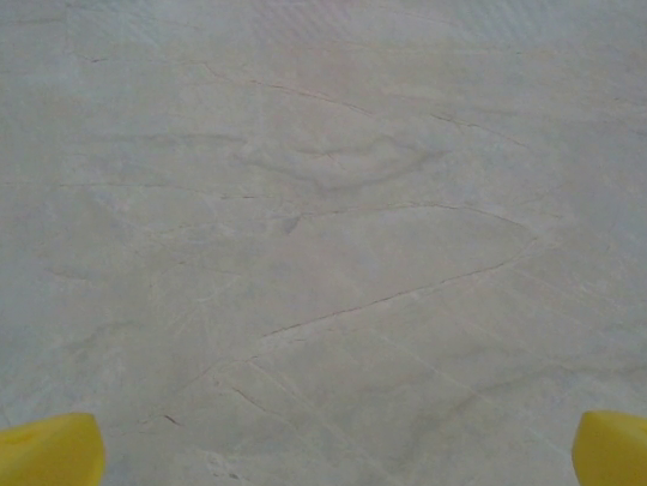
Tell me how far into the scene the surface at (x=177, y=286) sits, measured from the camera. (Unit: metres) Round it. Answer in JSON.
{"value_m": 0.18}
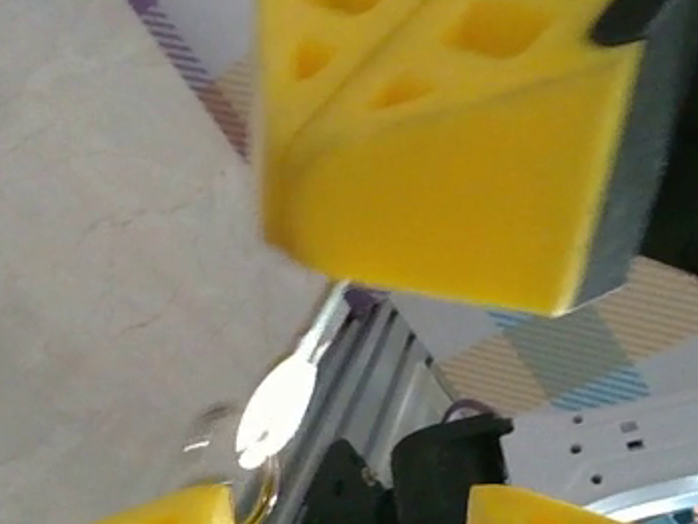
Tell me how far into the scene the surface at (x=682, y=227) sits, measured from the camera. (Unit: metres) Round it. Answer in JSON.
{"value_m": 0.13}
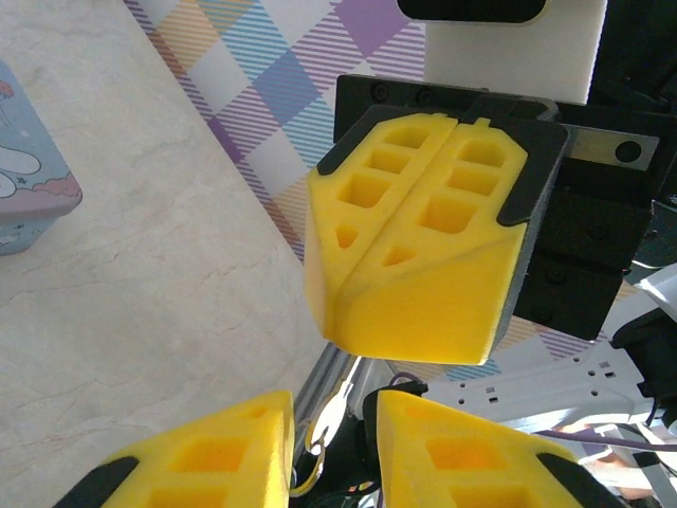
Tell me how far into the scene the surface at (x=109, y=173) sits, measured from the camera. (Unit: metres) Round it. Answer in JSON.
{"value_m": 0.44}
